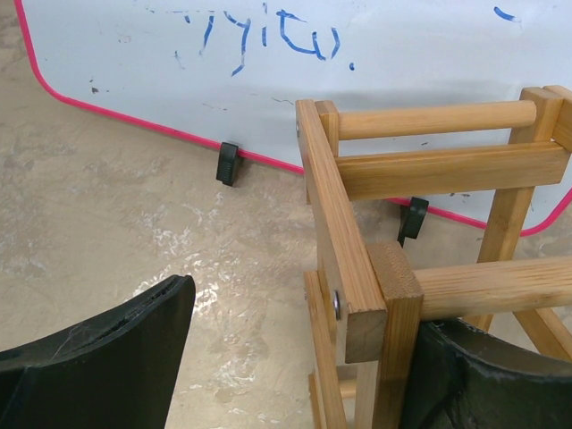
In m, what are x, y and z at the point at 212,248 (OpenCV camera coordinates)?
(-0.061, 0.028, 0.321)

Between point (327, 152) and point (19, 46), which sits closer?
point (327, 152)

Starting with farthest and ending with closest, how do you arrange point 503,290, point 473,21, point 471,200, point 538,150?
point 471,200
point 473,21
point 538,150
point 503,290

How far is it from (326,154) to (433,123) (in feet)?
0.21

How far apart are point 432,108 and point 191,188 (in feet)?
0.71

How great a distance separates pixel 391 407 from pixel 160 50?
0.875 ft

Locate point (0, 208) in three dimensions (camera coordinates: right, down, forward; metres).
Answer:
(-0.238, -0.005, 0.327)

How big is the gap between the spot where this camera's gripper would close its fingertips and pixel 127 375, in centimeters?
6.7

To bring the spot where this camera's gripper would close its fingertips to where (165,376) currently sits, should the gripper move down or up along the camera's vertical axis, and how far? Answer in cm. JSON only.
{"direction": "down", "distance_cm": 2.4}

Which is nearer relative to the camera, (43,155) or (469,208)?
(469,208)

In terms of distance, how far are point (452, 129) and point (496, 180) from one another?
0.03 meters

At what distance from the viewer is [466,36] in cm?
21.9

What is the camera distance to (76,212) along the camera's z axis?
1.071 ft

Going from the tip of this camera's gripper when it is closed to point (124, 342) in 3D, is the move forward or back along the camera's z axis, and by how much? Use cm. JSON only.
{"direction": "back", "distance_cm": 5.7}

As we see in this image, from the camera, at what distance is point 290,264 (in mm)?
319

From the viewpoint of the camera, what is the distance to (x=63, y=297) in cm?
31.4

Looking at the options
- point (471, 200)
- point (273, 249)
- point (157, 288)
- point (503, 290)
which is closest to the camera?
point (503, 290)

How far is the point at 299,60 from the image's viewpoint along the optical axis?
252mm

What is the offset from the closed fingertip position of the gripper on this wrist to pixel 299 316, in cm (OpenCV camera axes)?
(1.3, 5.7, 16.3)

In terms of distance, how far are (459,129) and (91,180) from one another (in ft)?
0.95

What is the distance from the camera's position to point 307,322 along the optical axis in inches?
12.23

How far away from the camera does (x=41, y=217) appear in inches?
12.81

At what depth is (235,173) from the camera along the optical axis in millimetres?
313

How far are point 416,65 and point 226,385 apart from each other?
0.27 meters

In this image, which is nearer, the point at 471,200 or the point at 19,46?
the point at 471,200

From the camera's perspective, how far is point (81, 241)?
0.32 meters

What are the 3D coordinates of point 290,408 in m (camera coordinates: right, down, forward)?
(0.003, 0.152, 0.298)
